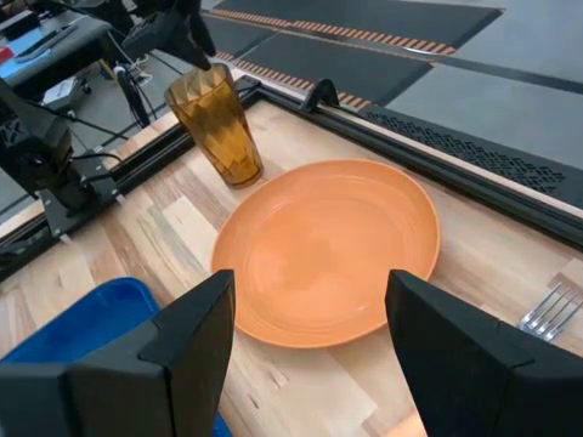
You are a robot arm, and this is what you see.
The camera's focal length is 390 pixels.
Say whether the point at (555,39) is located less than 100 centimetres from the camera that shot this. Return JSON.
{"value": false}
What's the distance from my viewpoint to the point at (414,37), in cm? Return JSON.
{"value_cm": 275}
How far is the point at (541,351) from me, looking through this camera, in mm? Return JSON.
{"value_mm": 64}
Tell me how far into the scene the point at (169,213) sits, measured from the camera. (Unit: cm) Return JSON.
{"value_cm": 59}
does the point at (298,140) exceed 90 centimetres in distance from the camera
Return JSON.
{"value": false}
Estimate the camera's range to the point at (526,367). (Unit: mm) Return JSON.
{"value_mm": 60}
